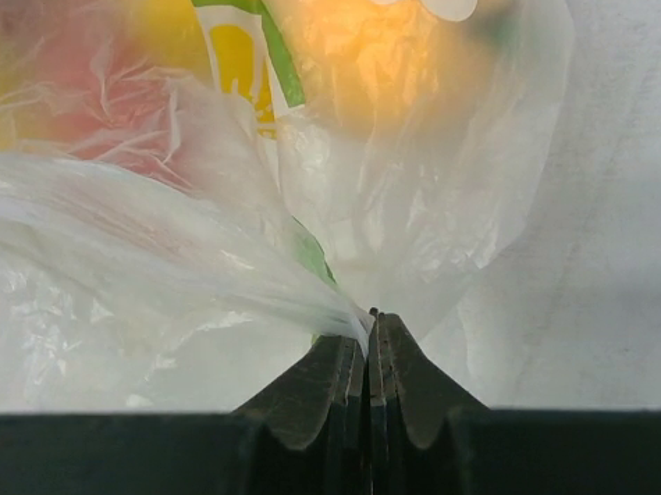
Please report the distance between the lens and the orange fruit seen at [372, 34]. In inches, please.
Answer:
9.7 in
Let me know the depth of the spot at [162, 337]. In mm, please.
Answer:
320 mm
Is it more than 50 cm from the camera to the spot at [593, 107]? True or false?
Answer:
false
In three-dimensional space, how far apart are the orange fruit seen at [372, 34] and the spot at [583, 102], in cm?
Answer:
9.7 cm
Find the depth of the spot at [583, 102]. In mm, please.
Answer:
210 mm
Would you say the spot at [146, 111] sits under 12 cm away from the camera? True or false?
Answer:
false
